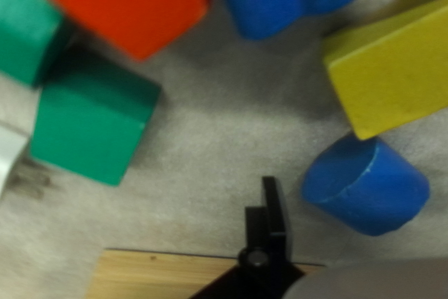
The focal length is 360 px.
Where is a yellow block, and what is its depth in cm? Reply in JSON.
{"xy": [400, 61], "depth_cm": 10.5}
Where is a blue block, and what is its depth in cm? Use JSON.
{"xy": [364, 185], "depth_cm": 14.9}
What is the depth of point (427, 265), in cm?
8.1
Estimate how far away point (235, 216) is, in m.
0.214
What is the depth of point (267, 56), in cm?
13.8
